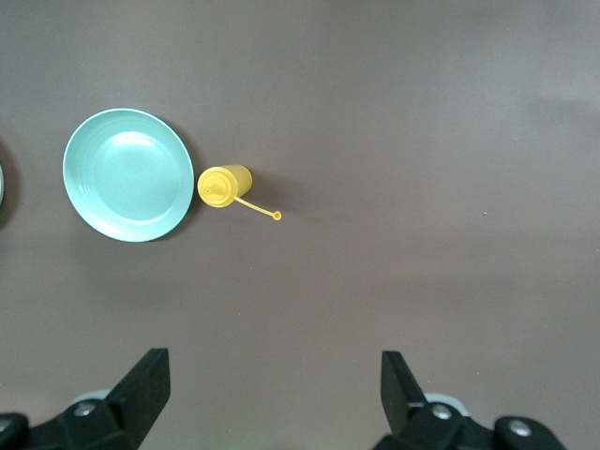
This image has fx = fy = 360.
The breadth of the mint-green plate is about one hundred ninety-six millimetres.
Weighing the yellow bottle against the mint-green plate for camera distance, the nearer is the yellow bottle.
